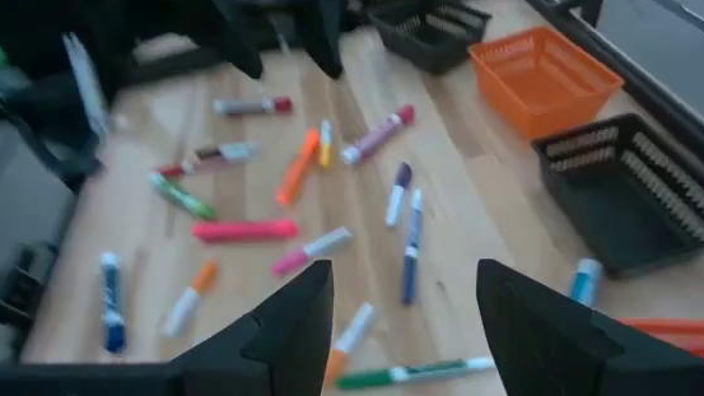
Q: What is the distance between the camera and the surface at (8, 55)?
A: 40.6 inches
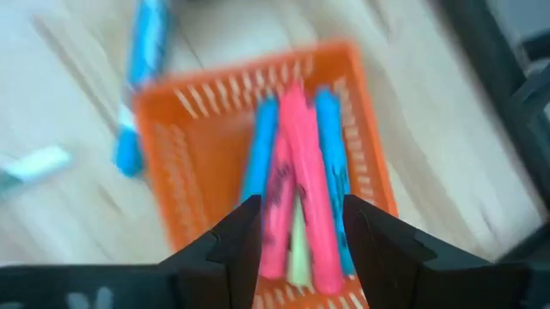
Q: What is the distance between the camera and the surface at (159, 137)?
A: 5.6 inches
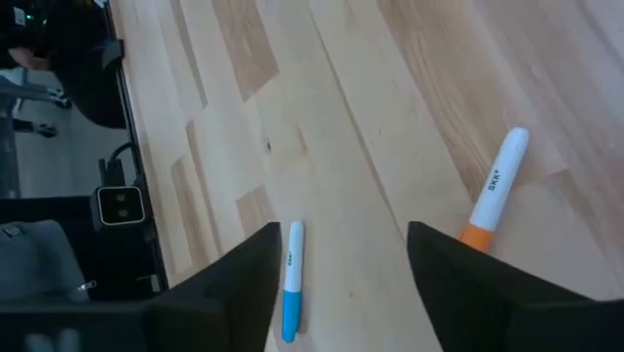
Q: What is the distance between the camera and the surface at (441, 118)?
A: 6.8 inches
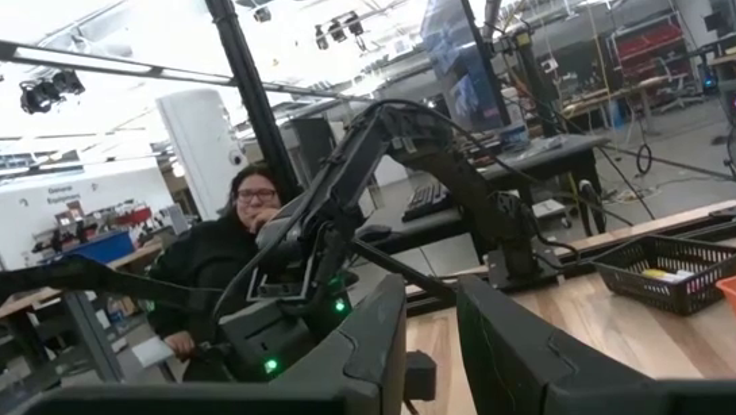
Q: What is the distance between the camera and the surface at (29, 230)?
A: 180.0 inches
